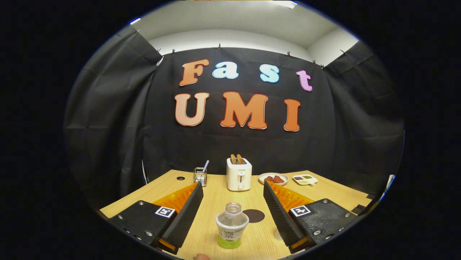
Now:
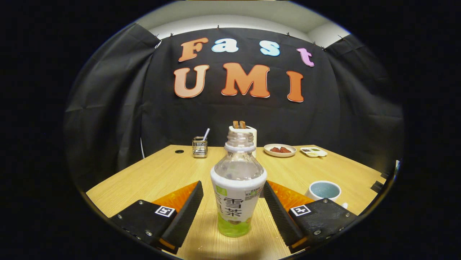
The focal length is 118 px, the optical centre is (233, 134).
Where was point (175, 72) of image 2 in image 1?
[176, 97]
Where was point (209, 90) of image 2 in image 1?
[209, 120]
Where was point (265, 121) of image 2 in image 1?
[261, 151]
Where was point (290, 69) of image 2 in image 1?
[288, 97]
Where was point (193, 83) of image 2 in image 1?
[194, 112]
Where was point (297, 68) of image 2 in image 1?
[295, 94]
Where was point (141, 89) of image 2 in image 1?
[143, 111]
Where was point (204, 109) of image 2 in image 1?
[203, 138]
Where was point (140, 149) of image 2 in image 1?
[141, 171]
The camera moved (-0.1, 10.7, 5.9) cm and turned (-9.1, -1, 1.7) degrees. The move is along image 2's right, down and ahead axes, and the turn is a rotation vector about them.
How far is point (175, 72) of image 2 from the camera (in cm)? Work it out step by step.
Same point in image 1: (176, 97)
Lens distortion: too large to triangulate
Estimated depth ≈ 75.5 cm
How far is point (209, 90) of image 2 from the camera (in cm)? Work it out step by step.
Same point in image 1: (209, 120)
Lens distortion: too large to triangulate
Estimated depth ≈ 77.8 cm
